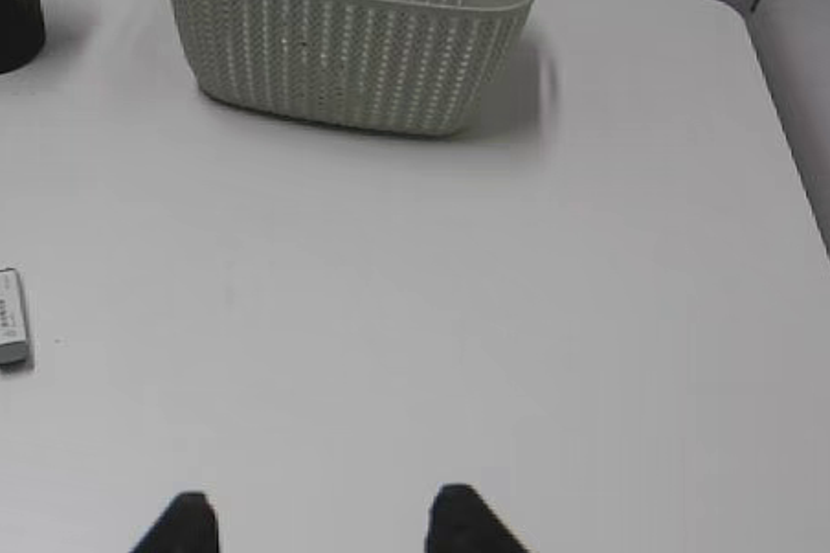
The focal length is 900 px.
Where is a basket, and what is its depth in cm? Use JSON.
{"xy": [364, 48], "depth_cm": 46.3}
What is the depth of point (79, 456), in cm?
37.2
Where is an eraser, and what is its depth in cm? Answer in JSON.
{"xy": [0, 283], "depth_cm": 41.2}
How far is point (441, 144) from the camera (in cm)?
51.3
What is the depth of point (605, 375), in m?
0.419
